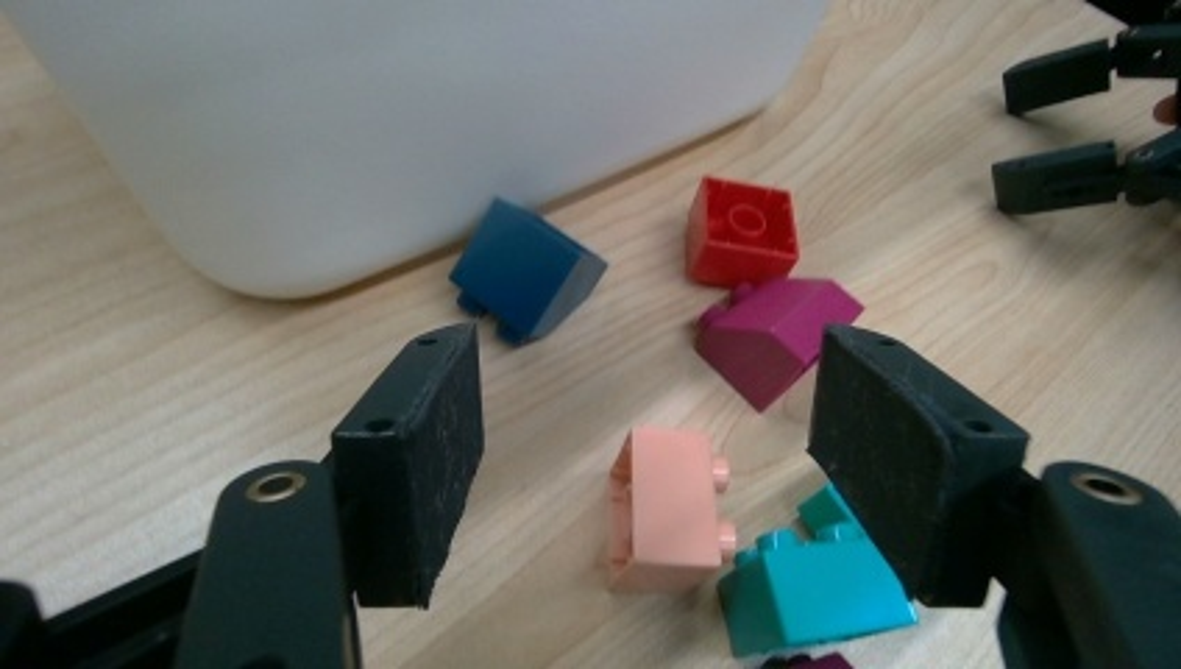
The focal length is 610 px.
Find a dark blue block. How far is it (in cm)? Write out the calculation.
Pixel: (527, 271)
Opposite edges: (497, 313), (553, 230)
Apparent size = sqrt((553 - 497)^2 + (313 - 230)^2) = 100 px
Real size: about 2.9 cm
Depth = focal length * real size / apparent size = 610 * 2.9 / 100 = 17.7 cm
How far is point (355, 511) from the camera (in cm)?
7.0
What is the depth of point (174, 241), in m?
0.15
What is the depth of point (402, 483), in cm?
6.9
